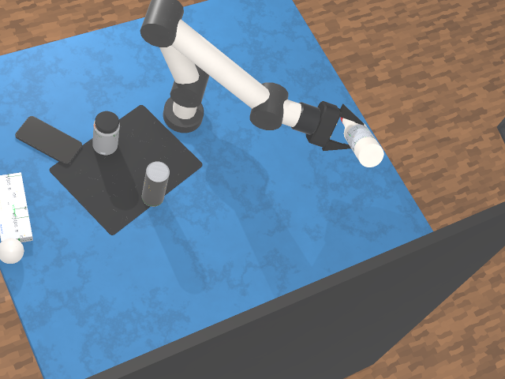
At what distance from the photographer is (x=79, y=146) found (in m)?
2.063

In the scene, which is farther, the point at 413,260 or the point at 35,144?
the point at 35,144

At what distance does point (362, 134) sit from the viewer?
2012mm

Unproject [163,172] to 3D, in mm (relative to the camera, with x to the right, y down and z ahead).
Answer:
(-201, -38, 1931)

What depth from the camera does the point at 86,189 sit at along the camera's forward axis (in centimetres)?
202.2

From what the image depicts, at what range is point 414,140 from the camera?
319.6 cm

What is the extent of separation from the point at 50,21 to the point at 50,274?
1.486 meters

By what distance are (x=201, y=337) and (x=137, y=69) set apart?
1022mm

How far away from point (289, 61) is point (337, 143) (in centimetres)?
35.7

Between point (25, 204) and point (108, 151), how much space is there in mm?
237

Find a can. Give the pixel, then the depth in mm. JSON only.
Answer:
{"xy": [155, 183], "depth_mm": 1929}

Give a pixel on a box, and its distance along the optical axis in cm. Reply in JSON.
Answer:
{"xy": [13, 209], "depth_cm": 193.8}

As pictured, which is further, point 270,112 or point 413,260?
point 270,112

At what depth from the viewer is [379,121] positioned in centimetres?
320.7

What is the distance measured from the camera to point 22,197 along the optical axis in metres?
1.956

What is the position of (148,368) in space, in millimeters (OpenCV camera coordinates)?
(-164, 283, 1354)

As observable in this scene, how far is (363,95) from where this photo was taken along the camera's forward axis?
10.654 ft

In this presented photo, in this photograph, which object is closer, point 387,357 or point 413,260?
point 413,260

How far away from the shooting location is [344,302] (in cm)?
163.4
